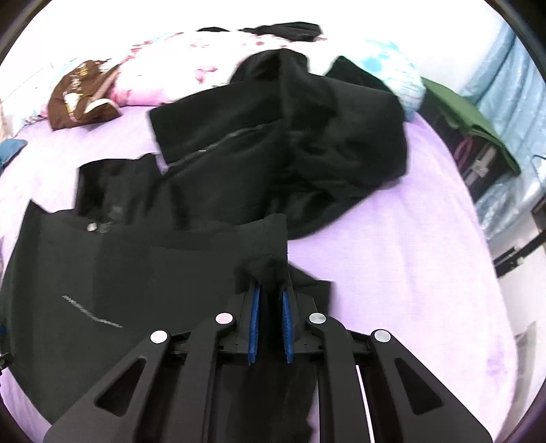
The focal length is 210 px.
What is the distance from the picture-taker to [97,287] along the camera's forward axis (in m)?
0.19

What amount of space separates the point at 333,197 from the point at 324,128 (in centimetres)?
13.0

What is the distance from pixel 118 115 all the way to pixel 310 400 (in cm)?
77.4

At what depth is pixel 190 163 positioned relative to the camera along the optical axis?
0.31 m

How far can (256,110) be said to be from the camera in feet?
1.13

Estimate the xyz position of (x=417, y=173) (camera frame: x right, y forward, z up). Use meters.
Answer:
(0.346, 0.389, 0.132)

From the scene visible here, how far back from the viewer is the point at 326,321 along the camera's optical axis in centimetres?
7.2

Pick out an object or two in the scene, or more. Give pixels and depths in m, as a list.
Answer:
- floral pillows (177, 68): 0.425 m

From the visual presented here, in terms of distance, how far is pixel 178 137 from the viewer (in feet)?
1.13

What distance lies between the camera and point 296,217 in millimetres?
319

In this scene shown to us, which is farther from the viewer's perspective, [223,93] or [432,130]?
[432,130]

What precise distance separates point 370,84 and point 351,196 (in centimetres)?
27.6

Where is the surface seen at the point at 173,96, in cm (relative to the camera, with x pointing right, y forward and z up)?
(-26.4, 44.9, 36.8)

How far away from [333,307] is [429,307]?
6.63 inches

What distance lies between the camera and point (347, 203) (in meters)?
0.34

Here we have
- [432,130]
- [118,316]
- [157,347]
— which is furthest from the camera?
[432,130]

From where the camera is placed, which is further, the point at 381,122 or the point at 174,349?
the point at 381,122

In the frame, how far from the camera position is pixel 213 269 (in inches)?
8.70
